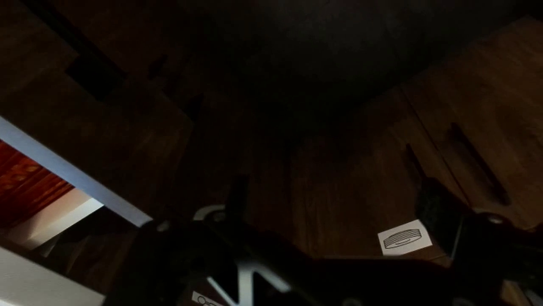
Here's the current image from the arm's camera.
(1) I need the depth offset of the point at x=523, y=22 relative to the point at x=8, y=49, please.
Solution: 23.8 inches.
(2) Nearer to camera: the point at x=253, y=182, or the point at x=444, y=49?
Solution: The point at x=253, y=182.
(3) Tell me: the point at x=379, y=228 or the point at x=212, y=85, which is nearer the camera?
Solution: The point at x=379, y=228.
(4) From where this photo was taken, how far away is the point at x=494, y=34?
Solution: 34.2 inches.
